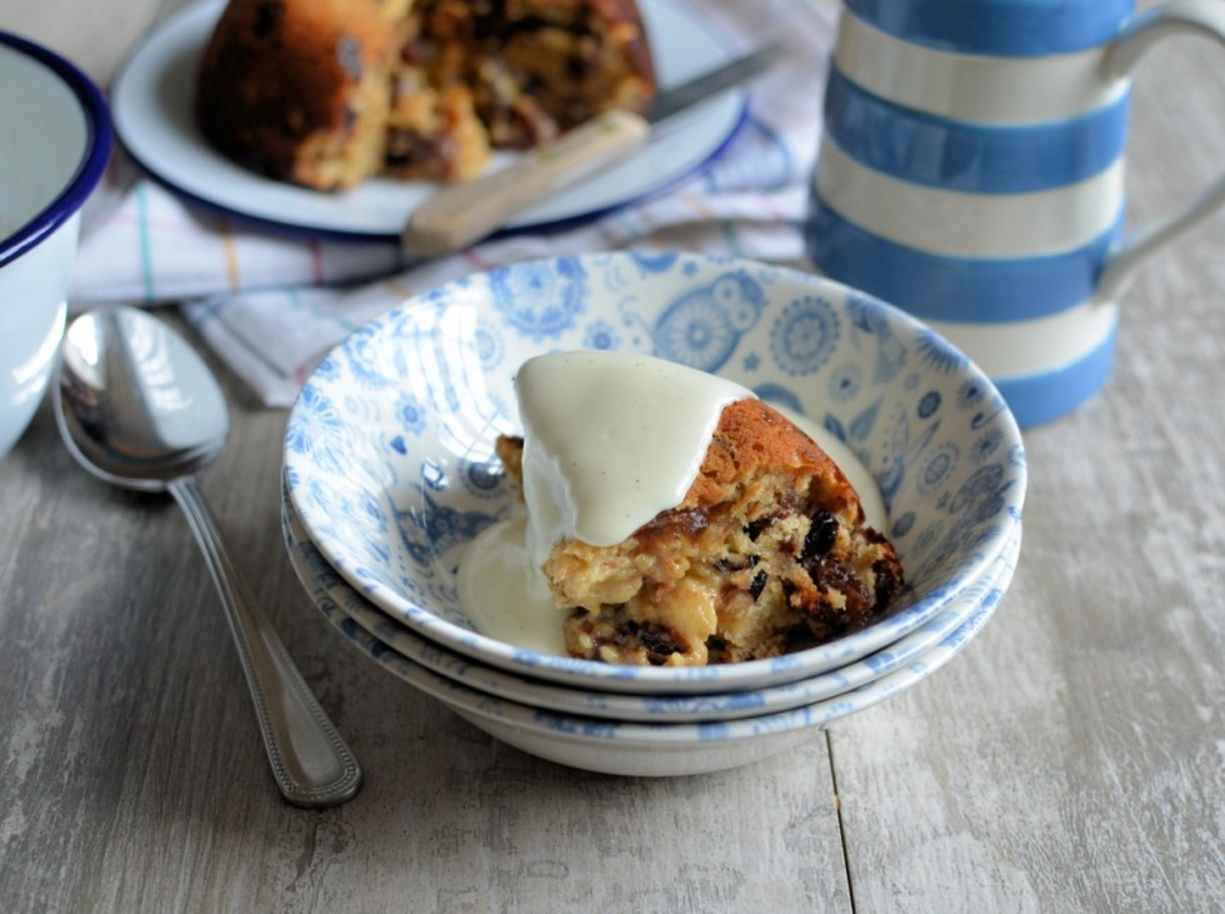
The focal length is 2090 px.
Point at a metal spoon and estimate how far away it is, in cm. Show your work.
Pixel: (158, 450)
Edges: (90, 311), (334, 803)
Size in pixels = √((334 - 90)² + (803 - 311)²) = 549 px
True size ≈ 12.7 cm
Distance = focal length · true size / size in pixels = 2090 · 12.7 / 549 = 48.3 cm
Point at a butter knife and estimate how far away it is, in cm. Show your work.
Pixel: (559, 165)
Edges: (405, 244), (780, 49)
Size in pixels = √((780 - 405)² + (244 - 49)²) = 423 px
True size ≈ 11.7 cm
Distance = focal length · true size / size in pixels = 2090 · 11.7 / 423 = 57.8 cm
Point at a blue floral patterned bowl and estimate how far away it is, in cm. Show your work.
Pixel: (679, 308)
Edges: (289, 438), (1019, 433)
Size in pixels = √((1019 - 289)² + (438 - 433)²) = 730 px
True size ≈ 15.9 cm
Distance = focal length · true size / size in pixels = 2090 · 15.9 / 730 = 45.5 cm
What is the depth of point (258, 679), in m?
0.425
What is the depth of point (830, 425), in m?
0.468
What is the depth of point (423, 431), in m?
0.459
